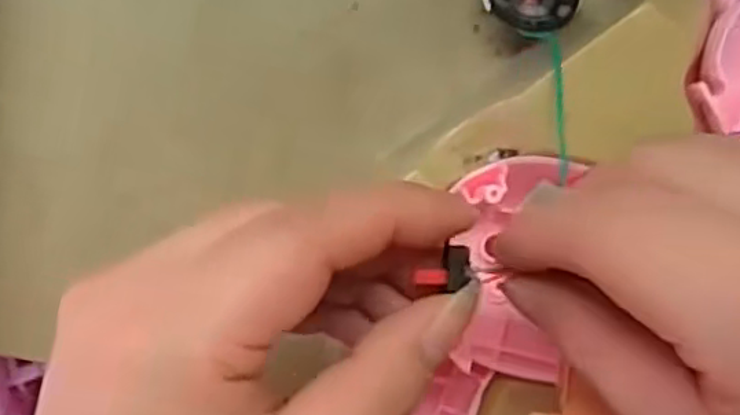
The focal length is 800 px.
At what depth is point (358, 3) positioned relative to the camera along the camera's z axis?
254 mm

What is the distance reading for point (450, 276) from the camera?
6.82 inches

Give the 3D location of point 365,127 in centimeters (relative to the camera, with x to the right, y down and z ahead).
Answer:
(-0.2, -2.6, 25.7)

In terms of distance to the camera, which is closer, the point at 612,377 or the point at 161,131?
the point at 612,377

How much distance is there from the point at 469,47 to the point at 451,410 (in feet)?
0.373

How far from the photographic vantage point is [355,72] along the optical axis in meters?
0.256

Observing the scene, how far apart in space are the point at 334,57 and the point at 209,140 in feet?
0.155

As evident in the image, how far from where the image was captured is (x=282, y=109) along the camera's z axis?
0.836 ft

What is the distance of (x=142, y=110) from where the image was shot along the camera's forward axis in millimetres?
248

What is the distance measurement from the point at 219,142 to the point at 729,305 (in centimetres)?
17.0

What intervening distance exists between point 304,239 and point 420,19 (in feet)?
0.420

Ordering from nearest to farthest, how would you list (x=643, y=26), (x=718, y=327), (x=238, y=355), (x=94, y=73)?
(x=718, y=327)
(x=238, y=355)
(x=643, y=26)
(x=94, y=73)

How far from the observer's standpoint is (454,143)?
221mm

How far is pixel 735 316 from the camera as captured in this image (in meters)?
0.120

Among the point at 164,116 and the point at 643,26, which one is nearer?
the point at 643,26

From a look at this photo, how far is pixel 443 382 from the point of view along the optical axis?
0.238 meters

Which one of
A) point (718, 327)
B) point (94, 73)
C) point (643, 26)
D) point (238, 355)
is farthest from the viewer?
point (94, 73)

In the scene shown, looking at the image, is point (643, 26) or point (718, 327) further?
point (643, 26)

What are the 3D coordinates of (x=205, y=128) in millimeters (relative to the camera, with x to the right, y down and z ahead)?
(-51, -25, 252)

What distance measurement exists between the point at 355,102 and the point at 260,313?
124mm

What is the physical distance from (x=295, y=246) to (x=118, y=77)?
12.5cm

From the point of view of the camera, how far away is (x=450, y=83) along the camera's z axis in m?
0.258

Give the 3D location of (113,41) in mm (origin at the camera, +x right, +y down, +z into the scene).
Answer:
(-77, -50, 245)
